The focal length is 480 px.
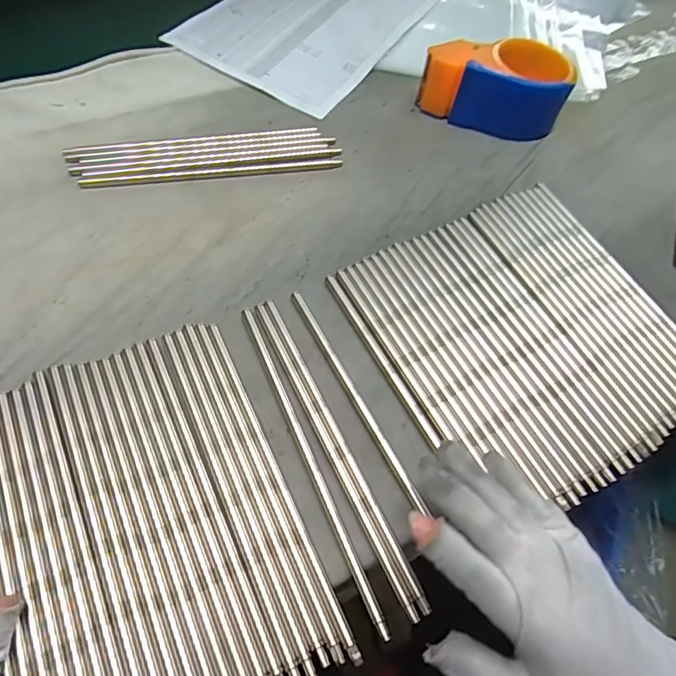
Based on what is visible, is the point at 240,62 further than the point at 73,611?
Yes

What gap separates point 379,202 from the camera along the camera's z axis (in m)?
0.428

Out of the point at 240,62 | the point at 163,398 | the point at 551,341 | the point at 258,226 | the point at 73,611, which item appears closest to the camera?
the point at 73,611

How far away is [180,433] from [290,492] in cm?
8.0

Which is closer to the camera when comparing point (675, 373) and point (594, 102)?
point (675, 373)

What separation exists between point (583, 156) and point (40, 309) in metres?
0.498

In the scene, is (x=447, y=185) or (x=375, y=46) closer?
(x=447, y=185)

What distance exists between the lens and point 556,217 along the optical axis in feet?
1.391

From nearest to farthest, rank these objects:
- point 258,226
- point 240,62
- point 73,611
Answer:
point 73,611, point 258,226, point 240,62

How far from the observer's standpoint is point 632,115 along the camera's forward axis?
51.9 cm

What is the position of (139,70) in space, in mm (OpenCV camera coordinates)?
(-203, -274, 493)

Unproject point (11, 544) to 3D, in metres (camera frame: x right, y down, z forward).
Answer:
(-0.183, 0.116, 0.270)

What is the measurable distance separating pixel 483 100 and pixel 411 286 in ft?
0.728

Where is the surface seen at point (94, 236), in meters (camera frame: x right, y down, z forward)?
(-0.197, -0.082, 0.390)

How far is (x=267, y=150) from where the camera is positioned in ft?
1.470

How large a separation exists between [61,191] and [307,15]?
0.353 meters

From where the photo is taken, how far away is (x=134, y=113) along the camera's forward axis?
1.532 feet

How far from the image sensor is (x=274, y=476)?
298 mm

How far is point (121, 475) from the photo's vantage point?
0.292m

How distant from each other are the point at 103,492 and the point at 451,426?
0.219 metres

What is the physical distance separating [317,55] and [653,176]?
369 mm

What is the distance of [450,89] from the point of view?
464 millimetres

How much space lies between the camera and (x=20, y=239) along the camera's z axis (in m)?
0.381
